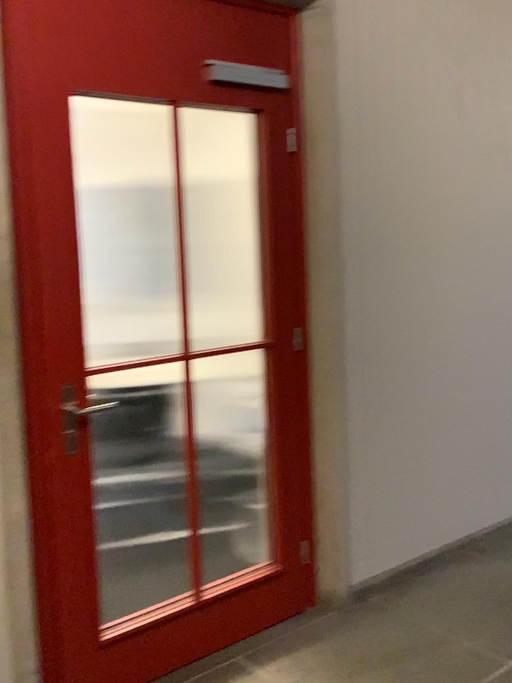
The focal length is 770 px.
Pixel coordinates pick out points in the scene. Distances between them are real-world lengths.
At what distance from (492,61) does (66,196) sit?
2.32m

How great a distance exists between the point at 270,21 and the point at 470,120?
3.90 feet

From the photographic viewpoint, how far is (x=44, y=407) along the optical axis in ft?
7.87

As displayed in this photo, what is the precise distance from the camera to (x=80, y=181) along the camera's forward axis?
2.41m

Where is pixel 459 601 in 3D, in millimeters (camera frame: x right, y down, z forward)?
(837, 1062, 3212)

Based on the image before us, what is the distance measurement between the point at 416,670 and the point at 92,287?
171 cm

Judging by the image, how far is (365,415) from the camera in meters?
3.24

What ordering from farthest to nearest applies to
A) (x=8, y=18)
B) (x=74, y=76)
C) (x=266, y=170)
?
(x=266, y=170), (x=74, y=76), (x=8, y=18)

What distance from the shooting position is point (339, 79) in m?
3.01

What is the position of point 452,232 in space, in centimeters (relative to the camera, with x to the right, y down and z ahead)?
(91, -50, 354)

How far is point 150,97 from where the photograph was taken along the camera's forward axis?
2549mm

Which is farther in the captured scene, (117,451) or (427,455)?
(117,451)

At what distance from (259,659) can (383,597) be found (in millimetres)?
675

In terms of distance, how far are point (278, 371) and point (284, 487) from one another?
0.47m

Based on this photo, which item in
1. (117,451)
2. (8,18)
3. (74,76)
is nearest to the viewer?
(8,18)

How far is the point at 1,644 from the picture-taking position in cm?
236

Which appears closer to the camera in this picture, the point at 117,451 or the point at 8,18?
the point at 8,18

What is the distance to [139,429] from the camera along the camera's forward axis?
159 inches

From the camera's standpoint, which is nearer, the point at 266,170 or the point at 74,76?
the point at 74,76

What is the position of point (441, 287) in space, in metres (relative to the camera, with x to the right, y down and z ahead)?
(0.85, -0.25, 3.52)

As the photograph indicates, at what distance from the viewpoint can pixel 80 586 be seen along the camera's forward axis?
2556 mm

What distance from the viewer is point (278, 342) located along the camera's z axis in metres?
3.01

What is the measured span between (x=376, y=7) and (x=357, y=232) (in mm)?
939
